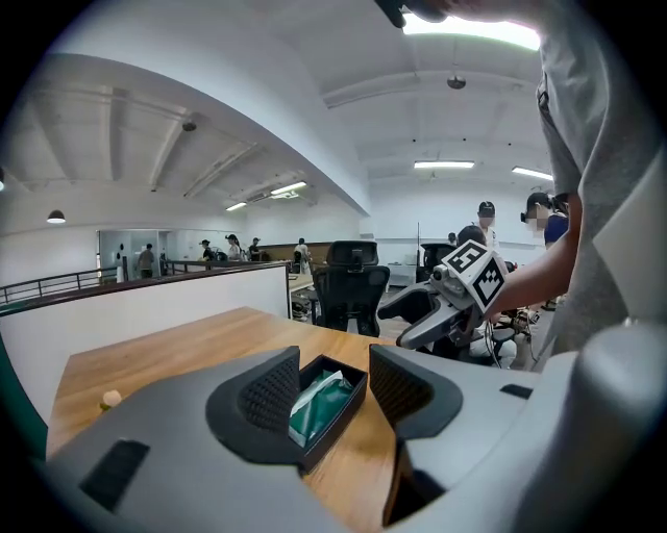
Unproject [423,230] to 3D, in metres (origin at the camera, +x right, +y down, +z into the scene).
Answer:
(2.436, -0.995, 3.833)

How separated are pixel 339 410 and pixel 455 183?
519.6 cm

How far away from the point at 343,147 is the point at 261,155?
2.039 m

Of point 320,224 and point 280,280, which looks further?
point 320,224

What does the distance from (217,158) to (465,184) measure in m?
6.498

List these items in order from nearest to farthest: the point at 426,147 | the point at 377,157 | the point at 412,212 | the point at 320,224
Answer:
the point at 426,147
the point at 377,157
the point at 412,212
the point at 320,224

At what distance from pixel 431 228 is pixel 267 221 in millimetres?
5439

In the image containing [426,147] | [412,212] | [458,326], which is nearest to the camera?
[458,326]

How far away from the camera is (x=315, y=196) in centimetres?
504.9

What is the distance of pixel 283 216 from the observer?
5423 mm

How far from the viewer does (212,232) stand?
536.5cm

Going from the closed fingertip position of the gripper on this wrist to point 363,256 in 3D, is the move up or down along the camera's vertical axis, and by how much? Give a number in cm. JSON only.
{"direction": "up", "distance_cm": 12.2}

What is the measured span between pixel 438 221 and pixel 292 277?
12.881 ft

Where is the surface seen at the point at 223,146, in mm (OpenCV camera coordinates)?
(-2436, -2710, 2558)

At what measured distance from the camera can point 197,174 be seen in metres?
3.407

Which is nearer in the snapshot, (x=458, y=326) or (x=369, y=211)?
(x=458, y=326)

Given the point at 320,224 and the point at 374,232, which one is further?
the point at 320,224

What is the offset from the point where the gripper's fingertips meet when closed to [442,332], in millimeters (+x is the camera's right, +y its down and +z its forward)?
(147, 39, 78)

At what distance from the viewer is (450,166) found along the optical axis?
236.2 centimetres

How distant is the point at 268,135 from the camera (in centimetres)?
111.9

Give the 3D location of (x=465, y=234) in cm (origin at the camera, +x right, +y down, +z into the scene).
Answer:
(98.1, -24.4, 95.3)

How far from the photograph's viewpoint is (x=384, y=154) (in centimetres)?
313.8

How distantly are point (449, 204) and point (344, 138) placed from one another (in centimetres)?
314.1

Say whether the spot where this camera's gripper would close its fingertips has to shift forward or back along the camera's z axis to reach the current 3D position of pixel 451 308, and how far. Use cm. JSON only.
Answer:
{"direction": "forward", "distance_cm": 7.7}

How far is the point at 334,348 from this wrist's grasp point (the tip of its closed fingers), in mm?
501

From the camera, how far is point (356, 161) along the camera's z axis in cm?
318.7

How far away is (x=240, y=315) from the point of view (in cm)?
81.5
